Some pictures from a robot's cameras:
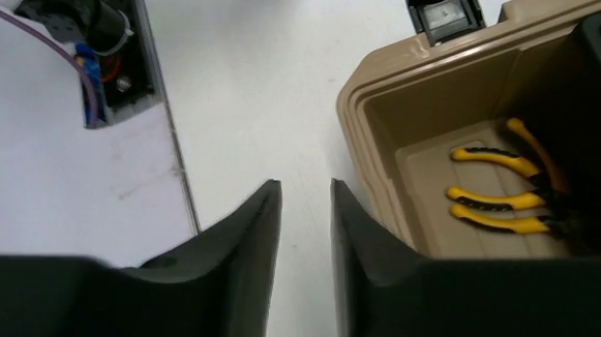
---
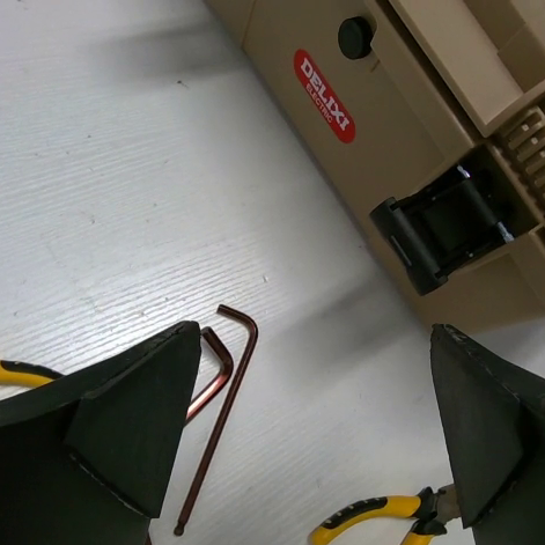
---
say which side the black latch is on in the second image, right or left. Right
